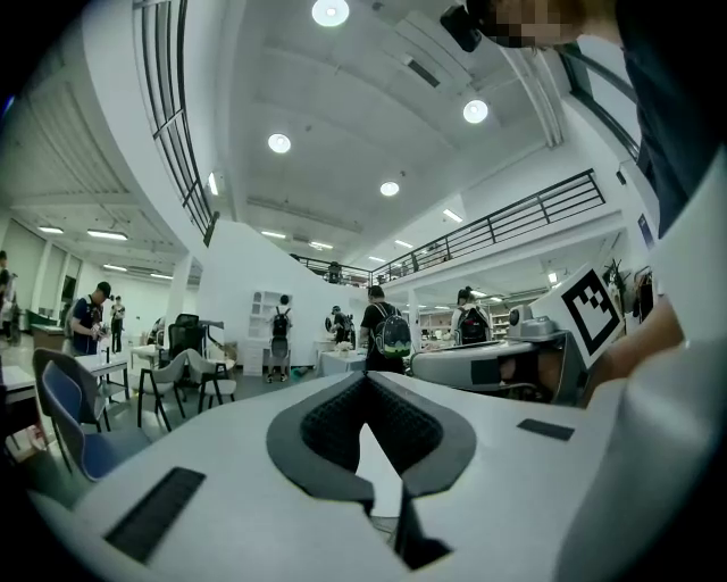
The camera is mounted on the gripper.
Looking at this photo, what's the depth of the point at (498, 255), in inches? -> Approximately 137.0 inches.
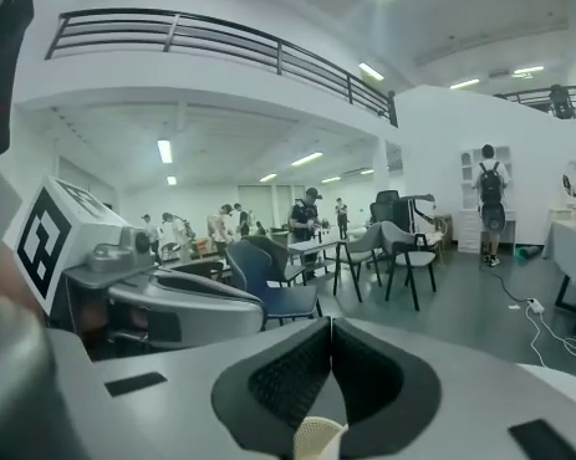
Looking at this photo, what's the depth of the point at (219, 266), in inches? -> Approximately 65.9 inches.
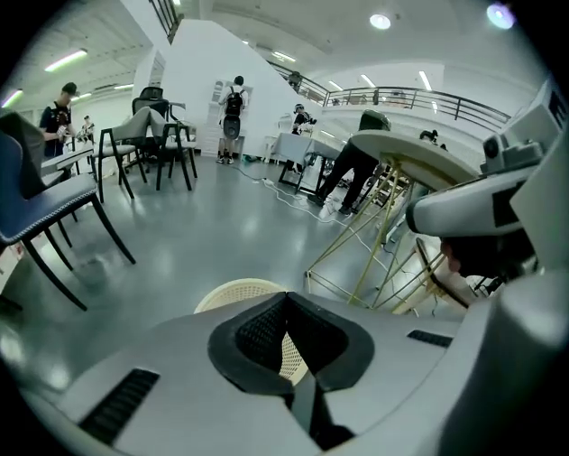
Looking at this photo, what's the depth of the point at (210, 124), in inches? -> Approximately 101.2 inches.
